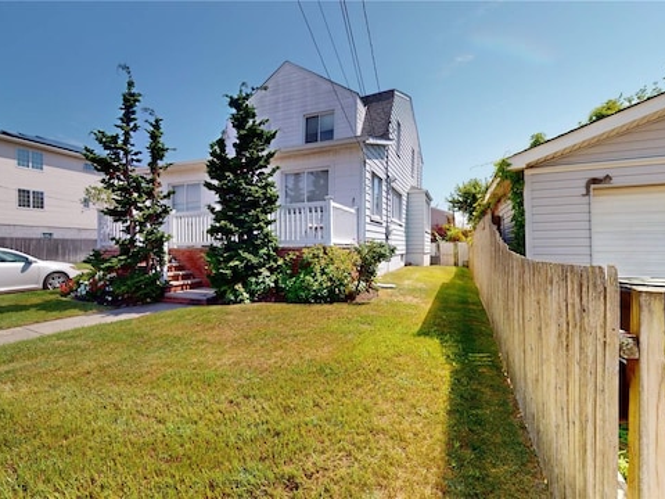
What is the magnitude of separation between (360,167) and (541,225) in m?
5.51

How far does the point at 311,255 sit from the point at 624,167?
6.29 m

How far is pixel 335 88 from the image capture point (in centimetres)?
1314

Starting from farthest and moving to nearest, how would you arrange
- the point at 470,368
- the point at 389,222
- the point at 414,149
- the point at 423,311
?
the point at 414,149 > the point at 389,222 > the point at 423,311 > the point at 470,368

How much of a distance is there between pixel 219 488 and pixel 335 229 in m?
7.80

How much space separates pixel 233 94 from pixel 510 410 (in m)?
8.24

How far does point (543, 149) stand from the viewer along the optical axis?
687 cm

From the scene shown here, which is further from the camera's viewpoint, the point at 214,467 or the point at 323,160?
the point at 323,160

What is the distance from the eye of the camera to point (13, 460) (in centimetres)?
226

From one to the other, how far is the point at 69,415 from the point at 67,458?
679 millimetres

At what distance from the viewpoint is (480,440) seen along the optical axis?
2.75 metres

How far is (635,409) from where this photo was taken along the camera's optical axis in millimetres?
1407

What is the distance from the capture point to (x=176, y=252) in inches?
411

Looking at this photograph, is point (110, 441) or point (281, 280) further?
point (281, 280)

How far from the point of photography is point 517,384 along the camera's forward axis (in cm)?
339

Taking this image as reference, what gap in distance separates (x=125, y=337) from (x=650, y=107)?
943 centimetres

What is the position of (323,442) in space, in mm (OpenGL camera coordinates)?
(-79, -1437, -2562)

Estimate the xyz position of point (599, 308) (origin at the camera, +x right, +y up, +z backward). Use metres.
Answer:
(1.11, -0.25, -1.55)

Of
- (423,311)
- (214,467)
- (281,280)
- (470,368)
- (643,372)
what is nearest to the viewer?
(643,372)

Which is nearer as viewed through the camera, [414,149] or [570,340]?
[570,340]

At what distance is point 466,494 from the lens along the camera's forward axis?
7.11 ft

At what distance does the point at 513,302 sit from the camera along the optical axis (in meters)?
3.65

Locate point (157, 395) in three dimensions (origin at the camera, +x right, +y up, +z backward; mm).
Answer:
(-1730, -1434, -3234)
